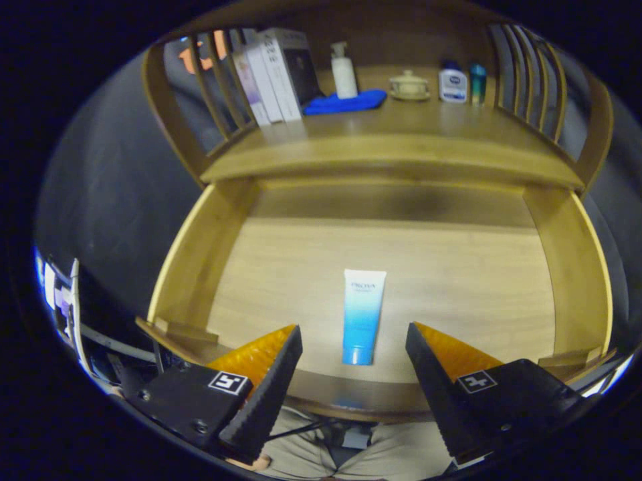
| distance camera to the small cream lidded pot at <410, 86> | 28 centimetres |
| which farther the folded blue cloth at <348, 101> or the white-to-blue squeeze tube at <362, 315> | The folded blue cloth |
| the spot at pixel <501, 226> z distance from camera | 22 centimetres |
| farther from viewpoint the spot at pixel <383, 97> vs the spot at pixel <499, 310> | The spot at pixel <383, 97> |
| the spot at pixel <447, 179> camera depth | 28 centimetres |
| measured depth of the spot at pixel <435, 273> | 22 centimetres |
